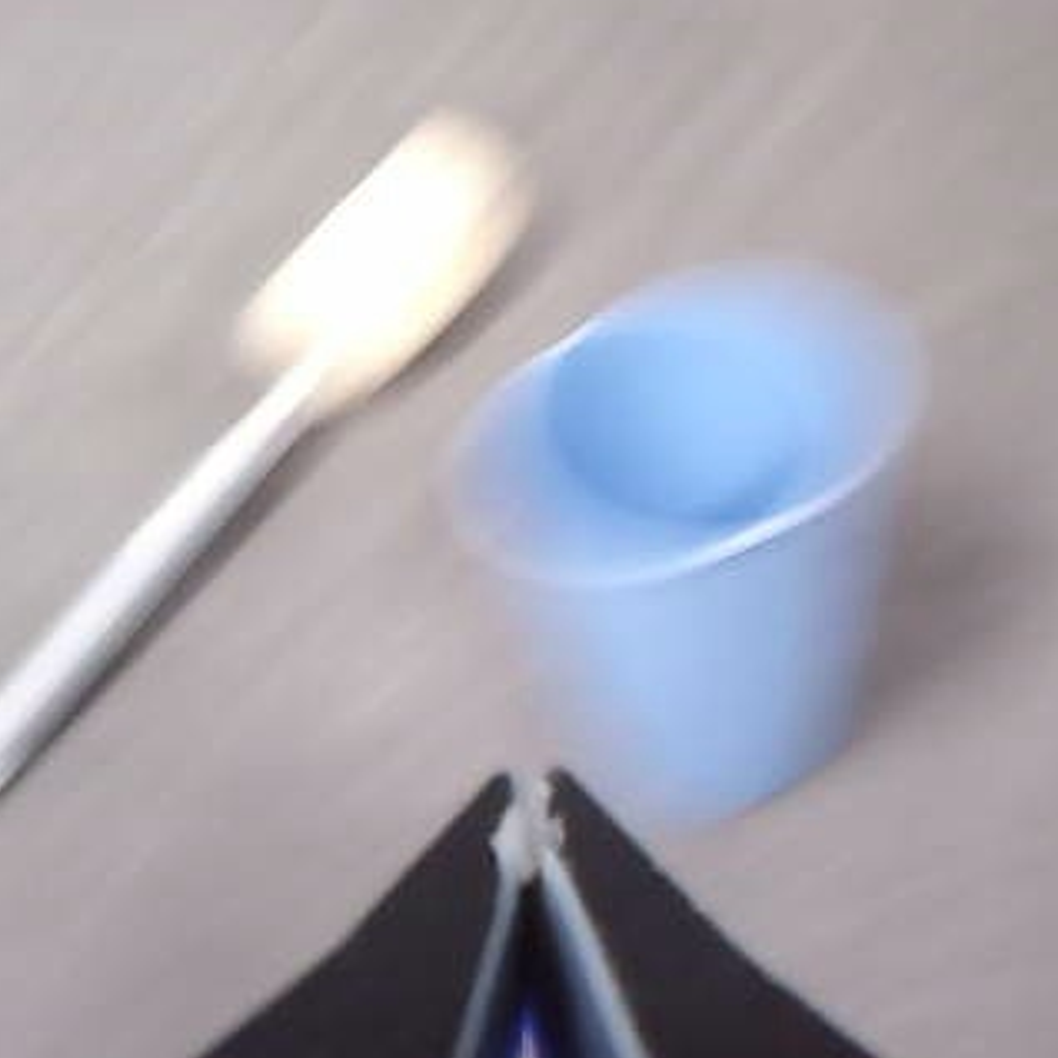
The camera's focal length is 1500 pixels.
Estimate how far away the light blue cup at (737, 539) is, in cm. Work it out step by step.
True size ≈ 12.6 cm
Edges: (624, 300), (837, 751)
Apparent size = √((837 - 624)² + (751 - 300)²) = 499 px
Depth = focal length × true size / apparent size = 1500 × 12.6 / 499 = 37.9 cm
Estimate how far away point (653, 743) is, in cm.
35.1
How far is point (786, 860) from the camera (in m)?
0.361
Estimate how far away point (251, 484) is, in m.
0.490
